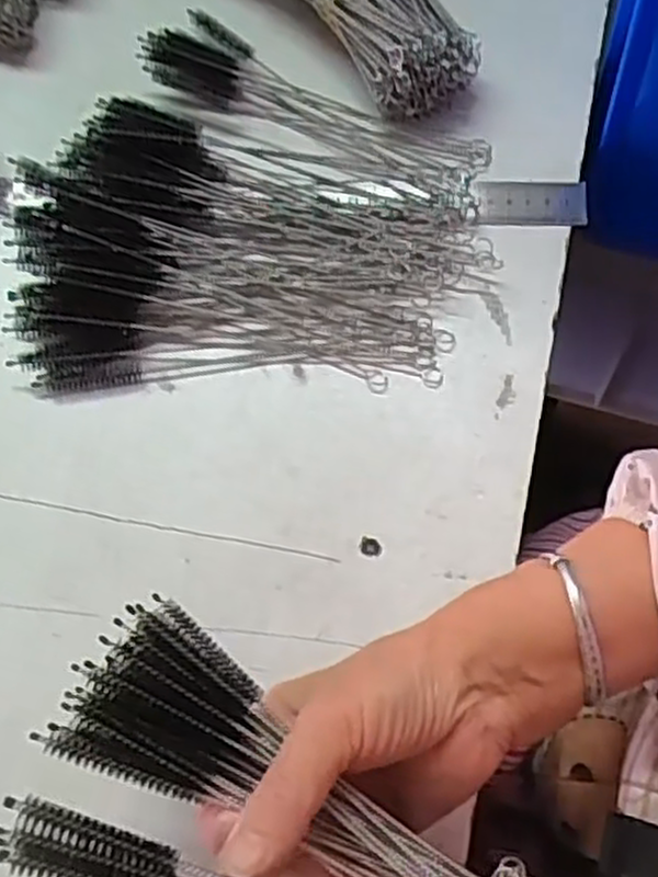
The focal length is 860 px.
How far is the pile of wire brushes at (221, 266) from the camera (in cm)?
42.9
